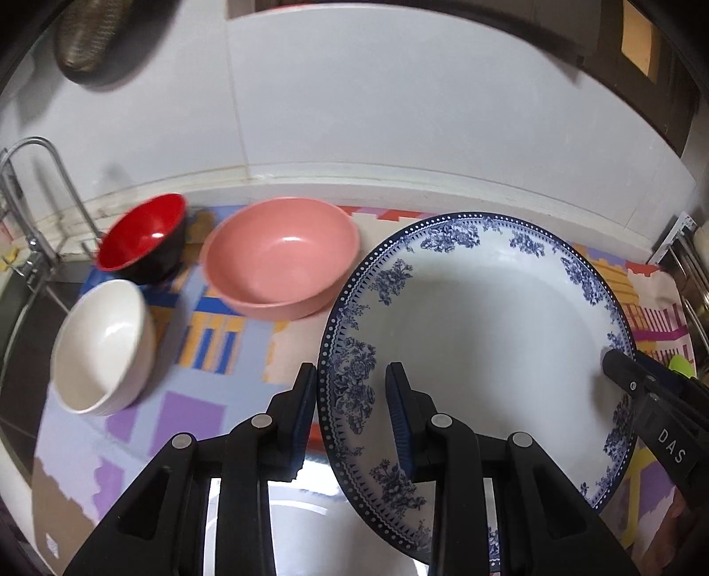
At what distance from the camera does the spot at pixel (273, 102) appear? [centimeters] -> 20.2
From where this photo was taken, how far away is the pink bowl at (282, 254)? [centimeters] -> 23.1
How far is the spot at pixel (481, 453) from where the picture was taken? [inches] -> 2.4
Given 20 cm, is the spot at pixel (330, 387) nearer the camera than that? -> yes
